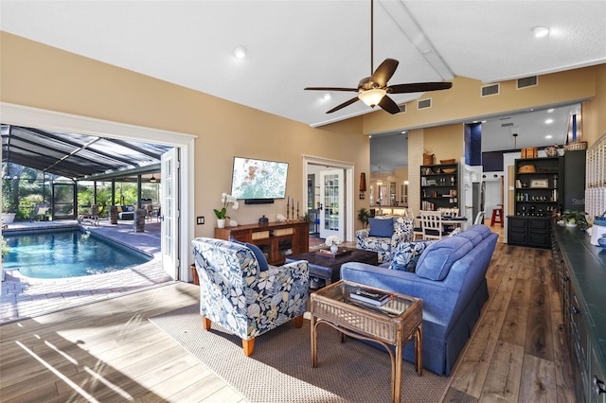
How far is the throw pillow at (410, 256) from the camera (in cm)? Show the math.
Endpoints: (388, 268), (432, 241)
Real size ≈ 45.2 cm
Apparent size = sqrt((432 - 388)^2 + (268 - 241)^2) = 52 px
Focal length ≈ 290 px
Distance from the camera = focal length * real size / apparent size = 290 * 45.2 / 52 = 252.1 cm
